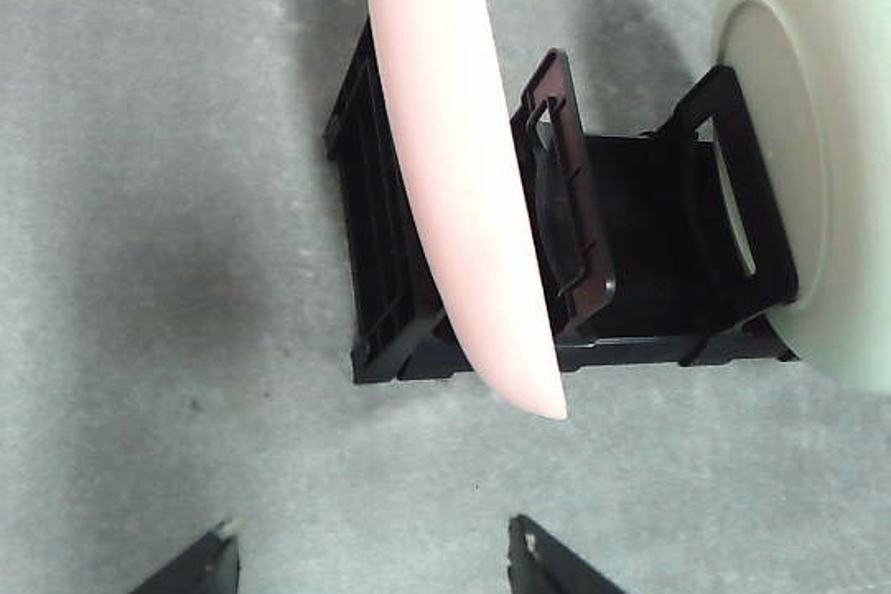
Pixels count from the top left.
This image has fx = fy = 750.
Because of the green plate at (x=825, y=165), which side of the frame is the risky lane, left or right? Right
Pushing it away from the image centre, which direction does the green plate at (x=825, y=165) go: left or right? Right
